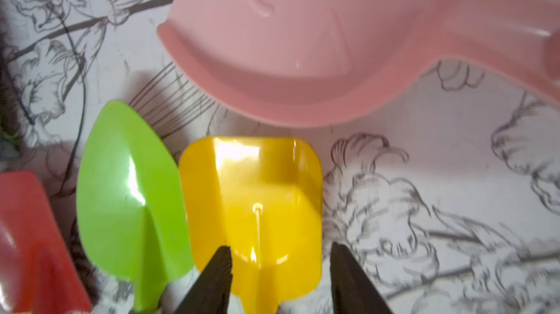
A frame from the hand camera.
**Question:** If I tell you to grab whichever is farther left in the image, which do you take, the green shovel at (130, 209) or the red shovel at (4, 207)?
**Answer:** The red shovel.

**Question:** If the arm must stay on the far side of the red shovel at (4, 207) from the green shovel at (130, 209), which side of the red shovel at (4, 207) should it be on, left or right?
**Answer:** Left.

